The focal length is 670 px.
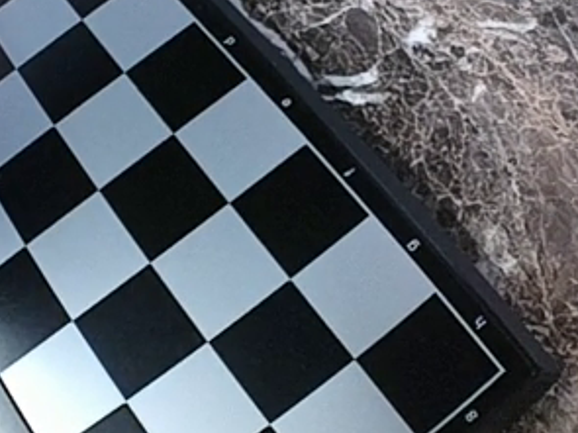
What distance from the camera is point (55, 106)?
0.228 metres

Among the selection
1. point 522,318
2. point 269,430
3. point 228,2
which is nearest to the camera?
point 269,430

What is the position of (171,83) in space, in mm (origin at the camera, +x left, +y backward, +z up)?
(41, -228, 46)

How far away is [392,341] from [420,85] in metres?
0.095

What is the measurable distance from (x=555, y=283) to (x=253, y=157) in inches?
4.35

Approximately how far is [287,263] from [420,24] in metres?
0.108

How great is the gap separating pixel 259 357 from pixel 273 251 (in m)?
0.033

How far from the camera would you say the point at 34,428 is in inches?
7.75

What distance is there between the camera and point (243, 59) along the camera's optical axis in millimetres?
228

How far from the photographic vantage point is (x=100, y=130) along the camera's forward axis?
0.736 feet

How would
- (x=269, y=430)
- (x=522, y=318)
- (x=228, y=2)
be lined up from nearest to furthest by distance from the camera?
(x=269, y=430)
(x=522, y=318)
(x=228, y=2)

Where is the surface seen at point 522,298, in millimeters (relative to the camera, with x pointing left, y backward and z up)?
(-78, -216, -28)

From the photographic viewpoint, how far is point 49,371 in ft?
0.662

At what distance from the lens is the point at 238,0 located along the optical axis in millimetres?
255

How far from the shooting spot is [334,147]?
0.712 feet

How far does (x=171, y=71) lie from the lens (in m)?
0.229

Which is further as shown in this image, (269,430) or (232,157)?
(232,157)

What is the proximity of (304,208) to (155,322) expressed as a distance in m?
0.059

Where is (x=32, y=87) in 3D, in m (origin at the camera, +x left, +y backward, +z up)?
(0.094, -0.232, 0.047)

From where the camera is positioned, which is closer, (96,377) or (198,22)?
(96,377)

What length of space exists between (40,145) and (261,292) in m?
0.094

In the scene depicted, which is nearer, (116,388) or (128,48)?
(116,388)

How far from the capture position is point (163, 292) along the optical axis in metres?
0.207
